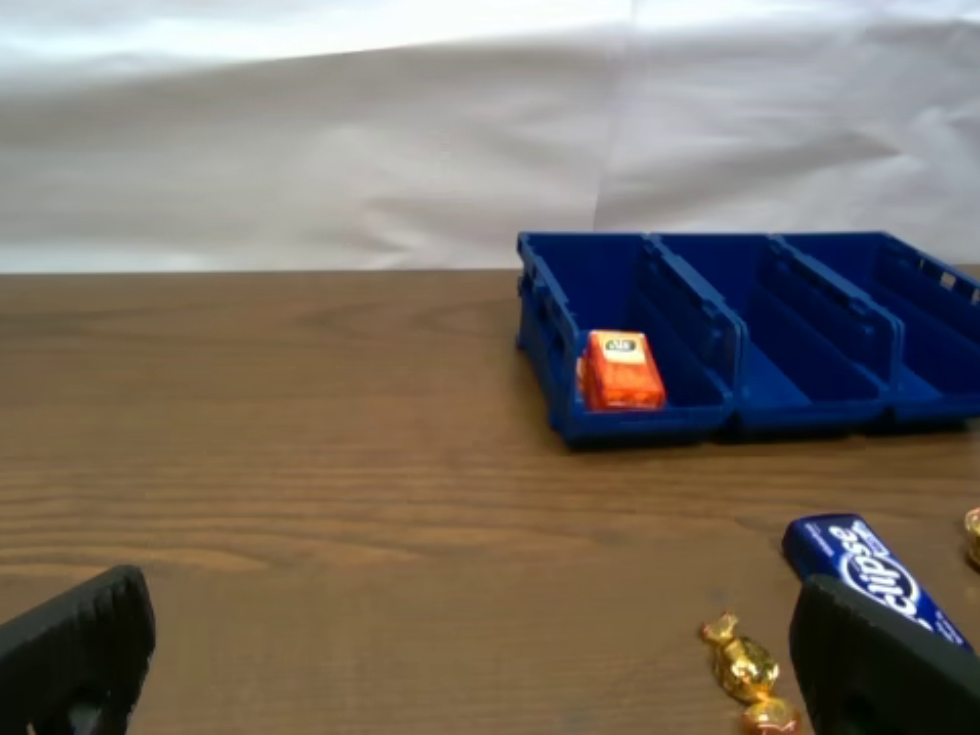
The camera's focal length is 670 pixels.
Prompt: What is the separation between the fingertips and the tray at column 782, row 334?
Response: 0.449 m

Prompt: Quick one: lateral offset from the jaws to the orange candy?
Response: right by 0.078 m

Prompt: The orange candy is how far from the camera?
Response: 0.392 m

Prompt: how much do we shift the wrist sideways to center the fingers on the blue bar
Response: right by 0.174 m

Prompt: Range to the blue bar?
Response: 0.290 m

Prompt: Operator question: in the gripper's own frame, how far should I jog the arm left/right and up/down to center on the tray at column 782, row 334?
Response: right by 0.209 m, down by 0.117 m

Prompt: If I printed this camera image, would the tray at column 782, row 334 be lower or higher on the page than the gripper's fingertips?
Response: higher

